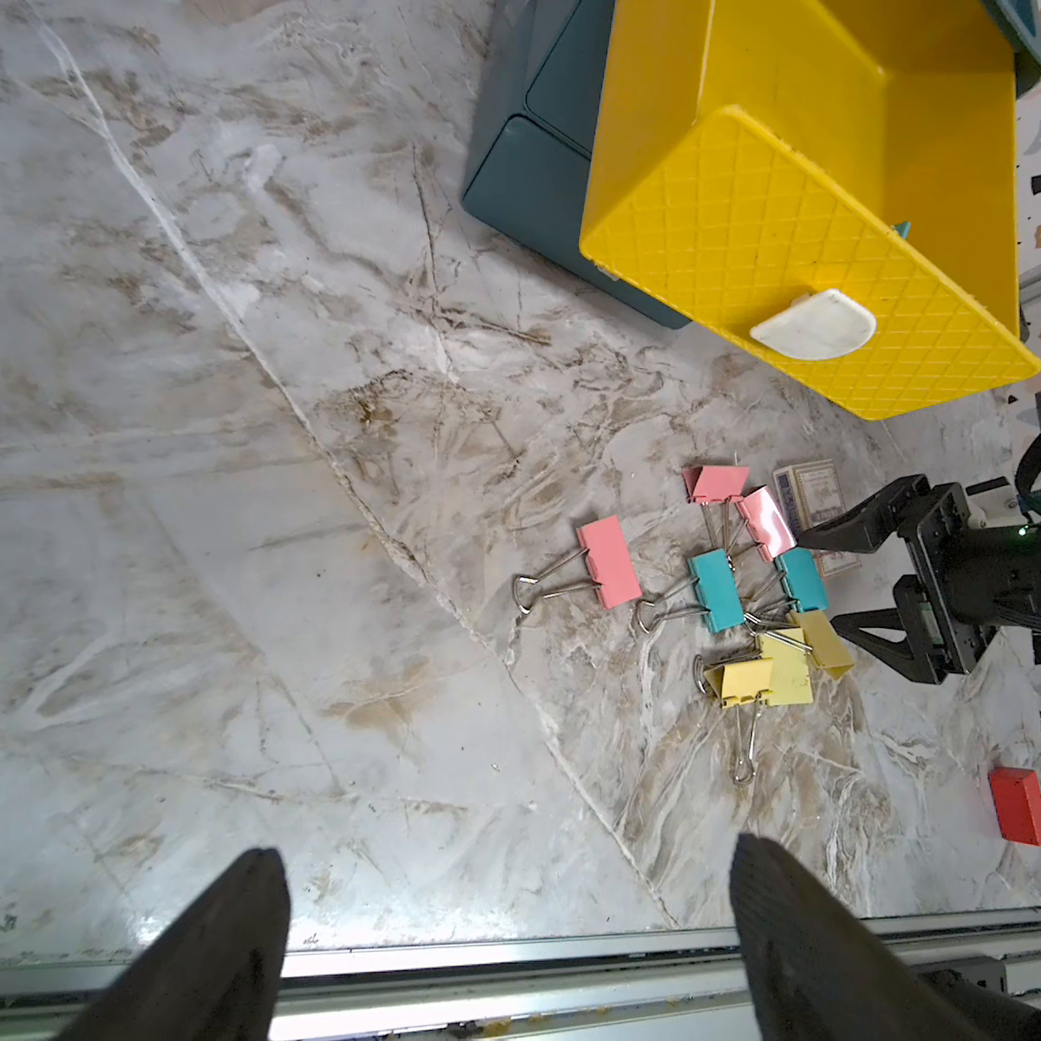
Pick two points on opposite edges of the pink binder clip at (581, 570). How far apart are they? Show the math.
True size ≈ 7.8 cm
Edges: (512, 593), (630, 555)
Apparent size = √((630 − 512)² + (593 − 555)²) = 124 px
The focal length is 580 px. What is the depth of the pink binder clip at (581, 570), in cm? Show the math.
Depth = focal length × true size / apparent size = 580 × 7.8 / 124 = 36.5 cm
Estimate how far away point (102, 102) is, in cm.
27.4
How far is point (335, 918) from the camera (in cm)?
26.7
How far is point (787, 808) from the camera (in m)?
0.422
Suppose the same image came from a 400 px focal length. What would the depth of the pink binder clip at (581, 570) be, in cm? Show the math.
Depth = focal length × true size / apparent size = 400 × 7.8 / 124 = 25.2 cm
